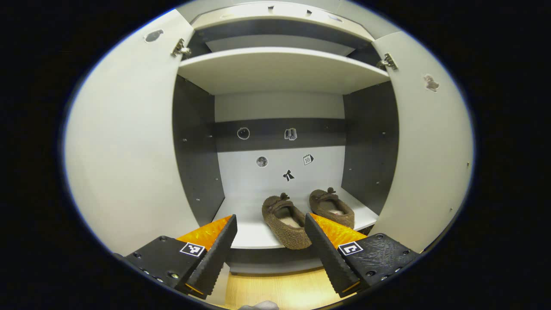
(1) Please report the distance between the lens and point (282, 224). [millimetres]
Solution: 264 mm
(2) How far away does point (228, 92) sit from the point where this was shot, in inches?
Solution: 15.8 in
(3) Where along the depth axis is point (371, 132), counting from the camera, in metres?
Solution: 0.350 m
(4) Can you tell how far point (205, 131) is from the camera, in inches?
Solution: 13.9 in
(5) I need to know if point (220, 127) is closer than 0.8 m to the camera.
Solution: yes
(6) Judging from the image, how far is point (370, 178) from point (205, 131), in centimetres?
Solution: 53.5 cm
